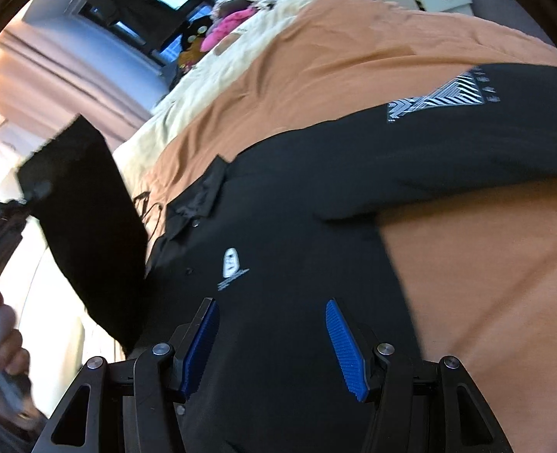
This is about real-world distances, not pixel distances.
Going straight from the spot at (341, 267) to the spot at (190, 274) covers 24.3 centimetres.
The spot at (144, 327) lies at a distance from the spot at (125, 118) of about 138.4 centimetres.
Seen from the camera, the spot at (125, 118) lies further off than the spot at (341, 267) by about 98.6 centimetres.
